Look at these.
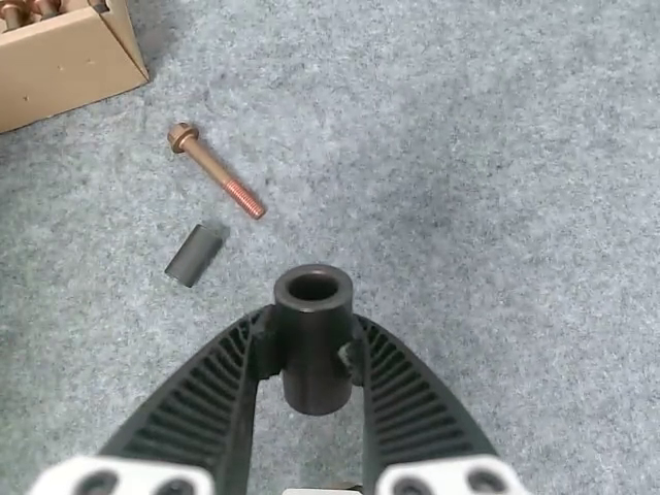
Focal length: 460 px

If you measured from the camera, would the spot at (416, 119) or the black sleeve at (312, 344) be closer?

The nearer one is the black sleeve at (312, 344).

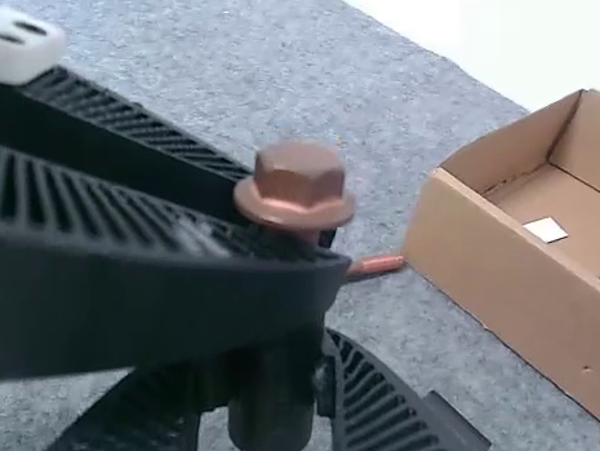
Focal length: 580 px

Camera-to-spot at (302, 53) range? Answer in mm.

The depth is 520 mm.

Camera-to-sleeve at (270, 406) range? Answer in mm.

I'd say 124 mm.

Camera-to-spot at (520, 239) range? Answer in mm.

281 mm from the camera.

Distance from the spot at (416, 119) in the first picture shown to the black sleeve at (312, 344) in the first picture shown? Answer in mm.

I get 218 mm.

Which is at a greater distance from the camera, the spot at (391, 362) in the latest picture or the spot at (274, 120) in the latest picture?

The spot at (274, 120) in the latest picture is deeper.

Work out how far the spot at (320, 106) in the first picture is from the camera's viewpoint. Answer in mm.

Around 302 mm.

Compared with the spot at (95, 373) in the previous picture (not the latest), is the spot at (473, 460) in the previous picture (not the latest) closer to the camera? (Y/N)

Y

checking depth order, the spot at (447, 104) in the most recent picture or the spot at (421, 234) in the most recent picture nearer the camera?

The spot at (421, 234) in the most recent picture is closest.

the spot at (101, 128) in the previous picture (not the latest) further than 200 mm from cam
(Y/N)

Y

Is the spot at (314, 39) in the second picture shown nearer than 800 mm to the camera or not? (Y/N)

Y

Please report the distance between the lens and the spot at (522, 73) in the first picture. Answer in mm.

Depth: 309 mm.

